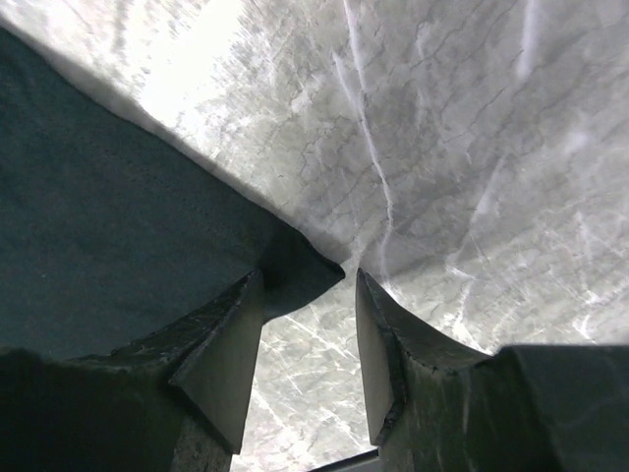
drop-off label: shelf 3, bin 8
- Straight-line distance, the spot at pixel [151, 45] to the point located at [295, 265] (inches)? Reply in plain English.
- About 3.3 inches, straight-line.
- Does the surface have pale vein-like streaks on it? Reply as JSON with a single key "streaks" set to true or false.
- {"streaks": true}
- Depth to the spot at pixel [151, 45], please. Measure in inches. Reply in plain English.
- It's about 4.2 inches away.
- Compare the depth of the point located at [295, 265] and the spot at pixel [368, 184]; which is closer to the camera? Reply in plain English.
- The spot at pixel [368, 184] is closest.
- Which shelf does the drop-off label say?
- The label says shelf 3.
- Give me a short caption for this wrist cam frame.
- Gripper at the corner of a dark cloth
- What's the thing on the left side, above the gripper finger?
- It's a piece of dark cloth with its corner pointing toward the middle of the photo.
